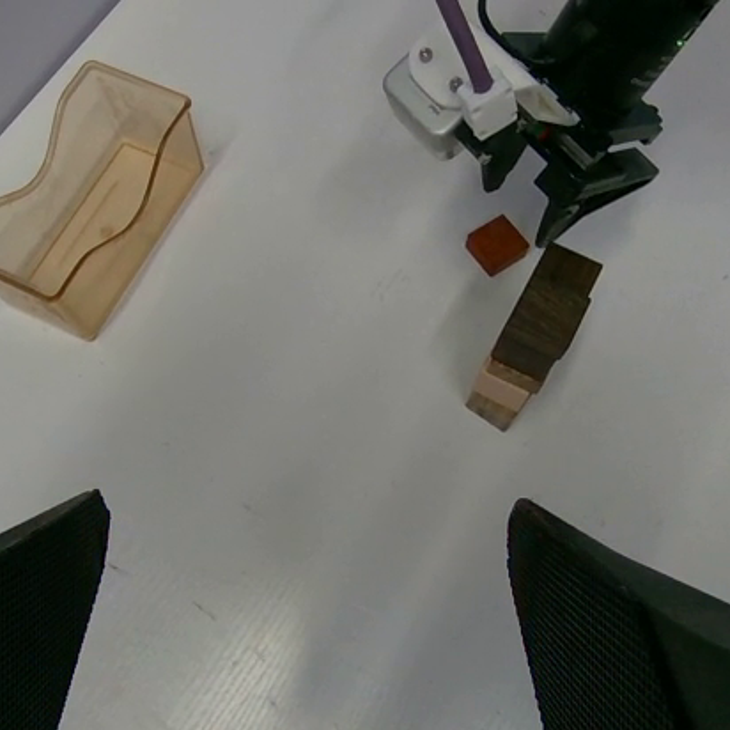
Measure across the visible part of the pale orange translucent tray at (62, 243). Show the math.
Real size ~ 8.9 cm
Edges: (42, 163), (159, 240)
Apparent size = sqrt((159 - 42)**2 + (240 - 163)**2) = 140 px
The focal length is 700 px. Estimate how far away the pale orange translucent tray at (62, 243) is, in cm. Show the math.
Depth = focal length * real size / apparent size = 700 * 8.9 / 140 = 44.5 cm
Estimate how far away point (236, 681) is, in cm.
39.0
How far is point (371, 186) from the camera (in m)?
0.486
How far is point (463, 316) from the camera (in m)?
0.454
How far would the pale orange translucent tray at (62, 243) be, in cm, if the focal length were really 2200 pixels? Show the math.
Depth = focal length * real size / apparent size = 2200 * 8.9 / 140 = 139.9 cm
